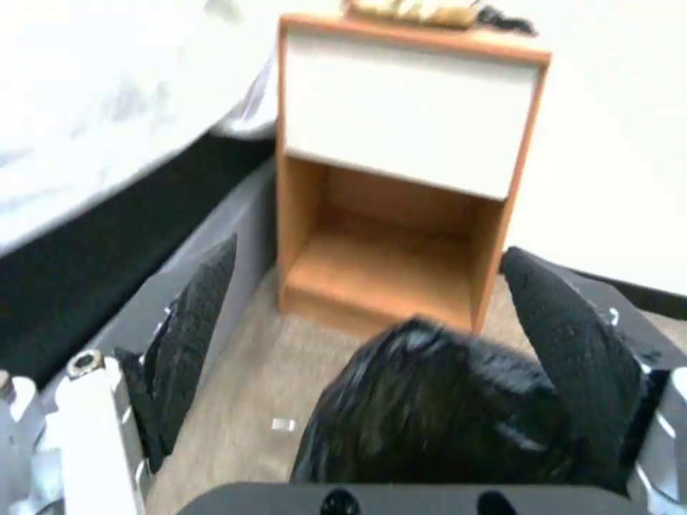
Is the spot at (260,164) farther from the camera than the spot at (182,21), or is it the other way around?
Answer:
the spot at (260,164)
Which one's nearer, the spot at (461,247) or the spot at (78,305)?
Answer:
the spot at (78,305)
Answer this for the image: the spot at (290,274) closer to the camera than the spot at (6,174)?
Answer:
no
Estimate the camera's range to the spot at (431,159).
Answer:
approx. 21.2 inches
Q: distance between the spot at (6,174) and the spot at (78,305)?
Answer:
approx. 7.1 inches
